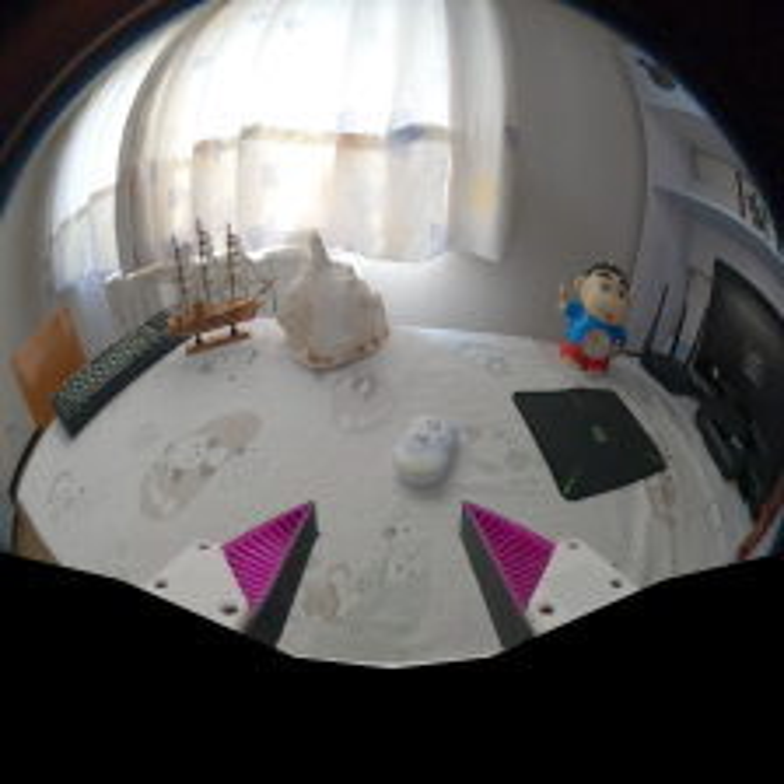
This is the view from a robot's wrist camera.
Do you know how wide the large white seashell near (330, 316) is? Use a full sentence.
The true width of the large white seashell near (330, 316) is 6.7 inches.
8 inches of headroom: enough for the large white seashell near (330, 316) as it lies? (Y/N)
Y
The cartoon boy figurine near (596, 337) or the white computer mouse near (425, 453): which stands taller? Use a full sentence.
The one that's taller is the cartoon boy figurine.
